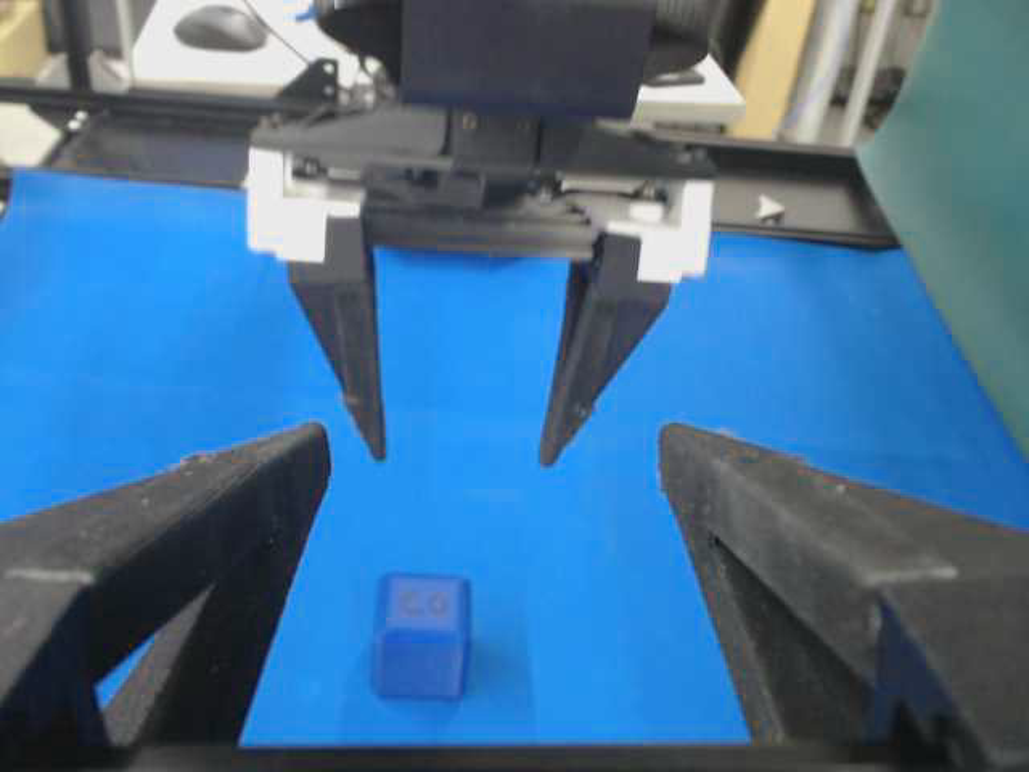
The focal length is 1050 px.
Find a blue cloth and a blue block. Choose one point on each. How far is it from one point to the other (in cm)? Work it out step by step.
Blue cloth: pixel (158, 344), depth ~ 62.4 cm
Blue block: pixel (423, 611), depth ~ 42.4 cm
Gap in the image plane ~ 21.1 cm
Depth gap = 62.4 - 42.4 = 20.0 cm
Straight-line distance = sqrt(gap in the image plane**2 + depth gap**2) = sqrt(21.1**2 + 20.0**2) = 29.1 cm
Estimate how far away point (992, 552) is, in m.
0.093
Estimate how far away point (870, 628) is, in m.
0.089
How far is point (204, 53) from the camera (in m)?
1.095
